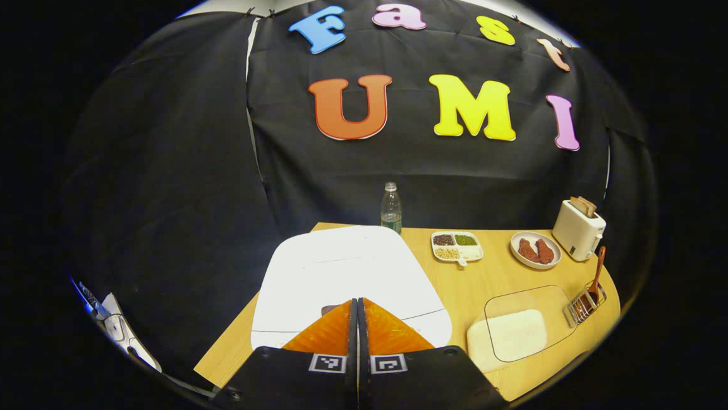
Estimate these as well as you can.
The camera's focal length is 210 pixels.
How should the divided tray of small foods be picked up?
Keep it level and lift it gently so the food doesn't spill or mix between sections.

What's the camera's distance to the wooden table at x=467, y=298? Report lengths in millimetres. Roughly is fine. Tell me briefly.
Around 354 mm.

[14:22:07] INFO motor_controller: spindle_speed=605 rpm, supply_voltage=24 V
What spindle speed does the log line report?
The log line reports a spindle speed of 605 rpm.

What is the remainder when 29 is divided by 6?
The remainder is 5, because 6 times 4 is 24 and 29 minus 24 is 5.

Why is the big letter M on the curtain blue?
It isn't blue; the M is yellow.

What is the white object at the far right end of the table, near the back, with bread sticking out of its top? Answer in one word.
Toaster

